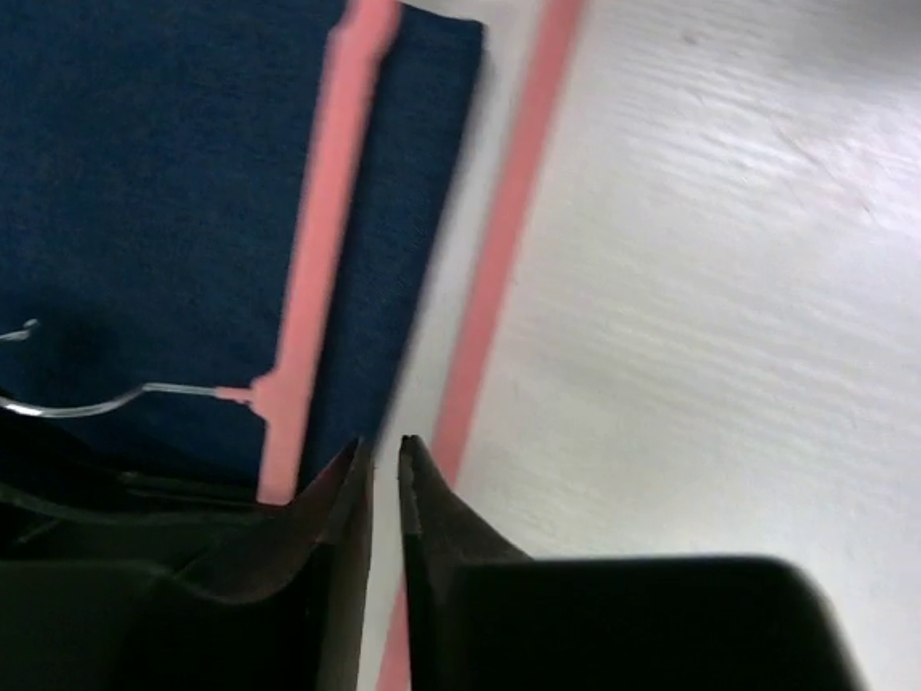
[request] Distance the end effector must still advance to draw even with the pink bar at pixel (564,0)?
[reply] 13.6 cm
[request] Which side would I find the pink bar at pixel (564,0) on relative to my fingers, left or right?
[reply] right
